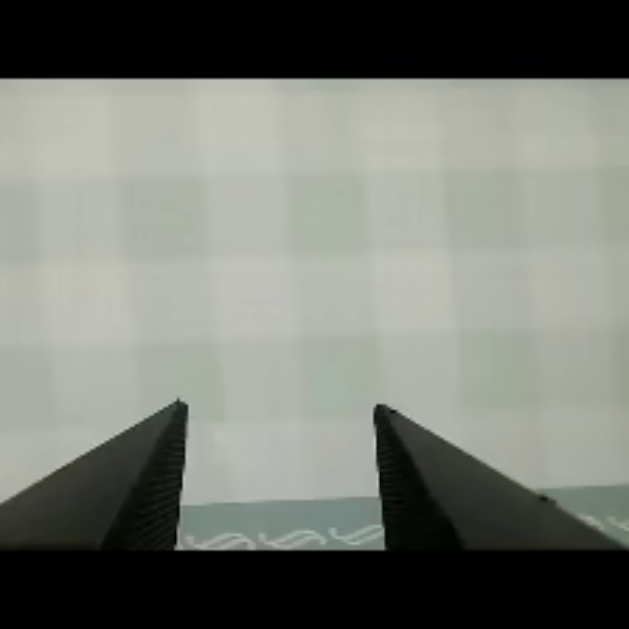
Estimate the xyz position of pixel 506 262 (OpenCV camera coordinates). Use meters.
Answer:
(0.105, -0.031, 0.331)

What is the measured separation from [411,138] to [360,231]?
52mm

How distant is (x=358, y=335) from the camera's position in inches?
12.92

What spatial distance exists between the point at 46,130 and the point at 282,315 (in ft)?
0.469

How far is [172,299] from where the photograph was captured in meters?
0.325

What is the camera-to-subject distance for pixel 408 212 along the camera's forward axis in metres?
0.329

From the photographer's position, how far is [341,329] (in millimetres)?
328

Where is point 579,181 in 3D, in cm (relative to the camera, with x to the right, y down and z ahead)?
(14.2, -7.1, 33.3)

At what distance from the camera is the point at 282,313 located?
1.072 feet

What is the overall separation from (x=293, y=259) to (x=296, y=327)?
0.107 feet

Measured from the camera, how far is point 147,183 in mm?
324

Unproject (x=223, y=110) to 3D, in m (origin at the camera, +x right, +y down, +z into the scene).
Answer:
(-0.034, -0.104, 0.325)

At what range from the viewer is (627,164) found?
13.16 inches

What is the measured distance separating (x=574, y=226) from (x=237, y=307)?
6.72 inches

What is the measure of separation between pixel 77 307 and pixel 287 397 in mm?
110

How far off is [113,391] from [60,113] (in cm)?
13.5

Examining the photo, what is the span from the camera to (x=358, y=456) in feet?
1.077

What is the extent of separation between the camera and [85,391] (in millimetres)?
323
